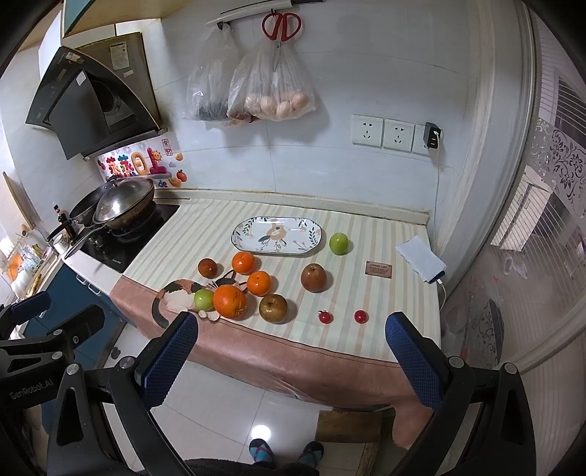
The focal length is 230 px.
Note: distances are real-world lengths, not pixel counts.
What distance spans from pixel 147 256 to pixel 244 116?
0.581 metres

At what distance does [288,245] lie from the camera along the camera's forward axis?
67.1 centimetres

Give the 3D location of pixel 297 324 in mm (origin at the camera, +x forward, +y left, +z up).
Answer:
(496, -14, -171)

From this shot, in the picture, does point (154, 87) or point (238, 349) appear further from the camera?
point (154, 87)

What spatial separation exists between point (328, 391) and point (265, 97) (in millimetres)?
720

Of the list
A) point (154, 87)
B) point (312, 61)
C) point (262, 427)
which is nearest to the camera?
point (312, 61)

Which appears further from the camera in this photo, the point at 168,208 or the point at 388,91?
the point at 168,208

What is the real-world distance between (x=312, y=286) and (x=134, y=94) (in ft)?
2.707

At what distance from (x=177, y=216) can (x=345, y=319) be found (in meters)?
0.761

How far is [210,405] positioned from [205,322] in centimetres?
84.5

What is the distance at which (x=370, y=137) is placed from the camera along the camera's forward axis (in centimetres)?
56.1

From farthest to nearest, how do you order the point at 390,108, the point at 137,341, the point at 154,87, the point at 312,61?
the point at 137,341 > the point at 154,87 > the point at 390,108 > the point at 312,61

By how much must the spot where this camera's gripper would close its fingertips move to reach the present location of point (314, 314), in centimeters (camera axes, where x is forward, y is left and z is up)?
(38.1, -5.2, -11.6)

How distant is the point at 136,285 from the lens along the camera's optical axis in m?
0.612

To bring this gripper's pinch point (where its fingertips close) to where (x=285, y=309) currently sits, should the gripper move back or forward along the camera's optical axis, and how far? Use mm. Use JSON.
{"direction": "forward", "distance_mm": 352}

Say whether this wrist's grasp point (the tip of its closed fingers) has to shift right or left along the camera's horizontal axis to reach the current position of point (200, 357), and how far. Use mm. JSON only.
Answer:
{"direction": "left", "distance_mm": 253}

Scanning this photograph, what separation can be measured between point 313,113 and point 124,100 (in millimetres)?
655

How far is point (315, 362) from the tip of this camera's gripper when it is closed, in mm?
362

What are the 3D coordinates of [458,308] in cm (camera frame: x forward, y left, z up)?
(62.9, -59.9, -21.3)

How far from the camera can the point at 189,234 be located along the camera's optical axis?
2.517ft

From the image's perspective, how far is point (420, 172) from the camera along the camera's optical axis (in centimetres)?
58.1

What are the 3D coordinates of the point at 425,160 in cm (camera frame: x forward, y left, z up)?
(54.7, -39.6, 26.1)

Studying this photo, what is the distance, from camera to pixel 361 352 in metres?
0.431

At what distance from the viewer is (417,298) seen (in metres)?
0.503

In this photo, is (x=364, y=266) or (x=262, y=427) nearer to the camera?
(x=364, y=266)

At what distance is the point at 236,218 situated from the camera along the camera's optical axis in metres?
0.802

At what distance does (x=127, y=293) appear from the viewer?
58.8 cm
